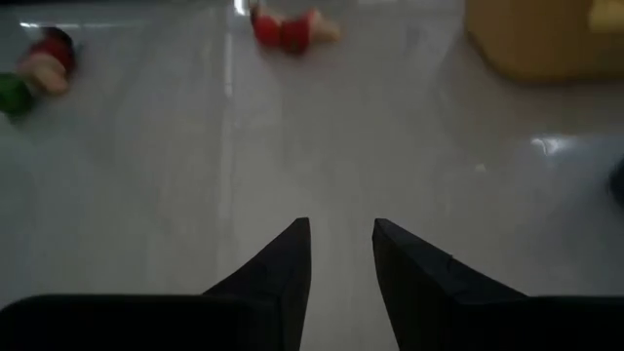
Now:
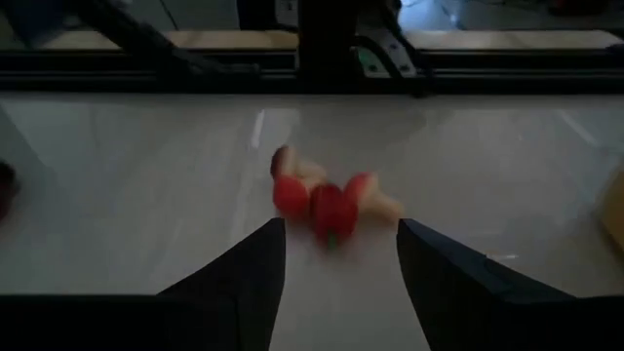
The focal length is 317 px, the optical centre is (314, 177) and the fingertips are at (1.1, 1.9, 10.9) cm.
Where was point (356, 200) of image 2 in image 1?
[308, 25]
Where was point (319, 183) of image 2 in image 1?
[284, 19]
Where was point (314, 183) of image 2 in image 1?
[281, 19]
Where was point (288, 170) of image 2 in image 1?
[262, 12]
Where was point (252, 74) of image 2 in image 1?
out of view
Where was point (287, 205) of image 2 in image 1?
[265, 35]
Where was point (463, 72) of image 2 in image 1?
out of view
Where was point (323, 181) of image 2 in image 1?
[286, 19]
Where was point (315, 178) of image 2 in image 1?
[280, 18]
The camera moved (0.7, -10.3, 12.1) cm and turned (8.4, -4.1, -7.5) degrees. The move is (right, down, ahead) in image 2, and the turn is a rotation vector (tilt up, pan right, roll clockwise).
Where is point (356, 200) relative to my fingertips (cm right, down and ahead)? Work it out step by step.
Same point in image 1: (308, 25)
Lens distortion: small
Corrected for the turn = (308, 25) rotated by (-8.4, 4.1, 7.5) degrees = (346, 80)
Shift in y = 80 − 200 = -120 px
Pixels from centre = 80 − 177 = -97 px
Depth = (focal length × move down − pixels from centre × move ahead) ÷ shift = (317 × (-10.3) − (-97) × 12.1) ÷ (-120) = (-3265.1 − (-1173.7)) ÷ (-120) = -2091.4 ÷ (-120) = 17.4 cm
Right of the camera = (x − centre x) × depth ÷ focal length = (356 − 314) × 17.4 ÷ 317 = 2.3 cm
Down from the camera = (y − centre y) × depth ÷ focal length = (200 − 177) × 17.4 ÷ 317 = 1.3 cm
Offset = (right, down, depth) − fingertips = (2.3, 1.3, 17.4) − (1.1, 1.9, 10.9) = (1.2, -0.6, 6.5) cm
Would closing now pinch that exact spot? no
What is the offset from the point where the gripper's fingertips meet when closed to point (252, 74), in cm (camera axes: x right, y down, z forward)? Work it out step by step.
Same point in image 1: out of view, so can't triangulate
Depth by eye ≈ 28.3 cm
Right of the camera = (x − centre x) × depth ÷ focal length = (252 − 314) × 28.3 ÷ 317 = -5.5 cm
Down from the camera = (y − centre y) × depth ÷ focal length = (74 − 177) × 28.3 ÷ 317 = -9.2 cm
Offset = (right, down, depth) − fingertips = (-5.5, -9.2, 28.3) − (1.1, 1.9, 10.9) = (-6.6, -11.1, 17.4) cm
Would closing now pinch that exact spot? no
